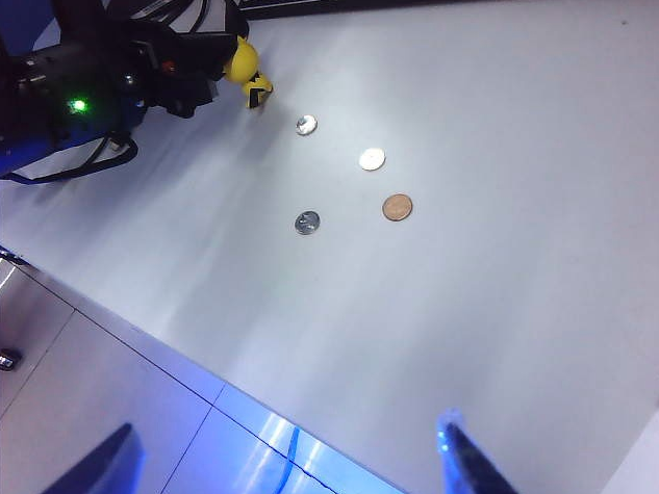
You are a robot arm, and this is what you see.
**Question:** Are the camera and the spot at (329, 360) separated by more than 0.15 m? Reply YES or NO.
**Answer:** YES

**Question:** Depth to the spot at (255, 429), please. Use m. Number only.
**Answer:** 1.056

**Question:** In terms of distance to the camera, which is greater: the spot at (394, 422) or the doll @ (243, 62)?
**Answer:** doll @ (243, 62)

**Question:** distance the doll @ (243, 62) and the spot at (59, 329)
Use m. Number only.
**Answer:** 1.304

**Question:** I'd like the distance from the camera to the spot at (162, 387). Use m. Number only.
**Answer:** 1.184

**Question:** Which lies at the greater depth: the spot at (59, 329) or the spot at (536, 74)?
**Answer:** spot at (59, 329)

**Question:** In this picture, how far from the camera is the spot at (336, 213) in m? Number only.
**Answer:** 0.331

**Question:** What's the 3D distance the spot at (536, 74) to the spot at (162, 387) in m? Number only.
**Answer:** 1.126

